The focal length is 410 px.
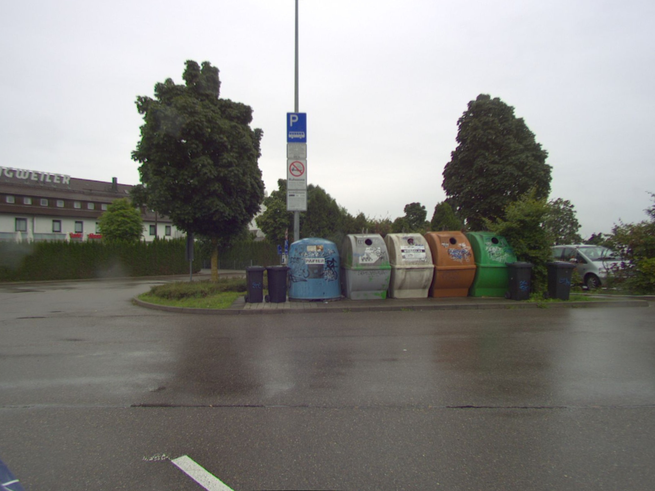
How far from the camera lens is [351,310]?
9.38 m

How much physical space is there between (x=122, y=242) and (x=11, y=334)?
96.7 feet

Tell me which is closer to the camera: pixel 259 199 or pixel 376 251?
pixel 376 251

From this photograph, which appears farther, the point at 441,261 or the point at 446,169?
the point at 446,169

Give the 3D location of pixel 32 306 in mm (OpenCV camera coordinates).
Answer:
(-8546, 1728, 11291)

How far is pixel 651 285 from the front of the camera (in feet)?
40.4

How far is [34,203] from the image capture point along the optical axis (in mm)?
47694

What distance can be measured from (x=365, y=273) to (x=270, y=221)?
17.2 metres

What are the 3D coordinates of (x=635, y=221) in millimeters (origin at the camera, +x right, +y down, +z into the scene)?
(9356, -702, 13065)

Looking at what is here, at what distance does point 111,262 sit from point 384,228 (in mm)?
26936

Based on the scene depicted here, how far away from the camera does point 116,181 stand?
194ft

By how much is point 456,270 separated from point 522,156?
6130 millimetres

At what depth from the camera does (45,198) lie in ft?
159

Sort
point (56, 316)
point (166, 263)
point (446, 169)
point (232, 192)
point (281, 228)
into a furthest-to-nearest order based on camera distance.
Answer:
point (166, 263)
point (281, 228)
point (446, 169)
point (232, 192)
point (56, 316)

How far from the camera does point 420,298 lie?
1077cm

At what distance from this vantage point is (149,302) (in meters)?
11.0

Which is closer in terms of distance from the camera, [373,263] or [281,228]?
[373,263]

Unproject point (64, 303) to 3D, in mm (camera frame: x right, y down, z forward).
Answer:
(-7954, 1725, 11893)

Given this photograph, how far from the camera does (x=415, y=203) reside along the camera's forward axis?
44.9 meters

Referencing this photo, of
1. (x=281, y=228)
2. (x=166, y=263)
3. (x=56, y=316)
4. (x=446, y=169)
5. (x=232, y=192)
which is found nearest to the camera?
(x=56, y=316)

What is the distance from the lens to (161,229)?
6103cm

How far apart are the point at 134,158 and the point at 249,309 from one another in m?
6.77

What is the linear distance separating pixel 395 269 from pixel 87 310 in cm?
801
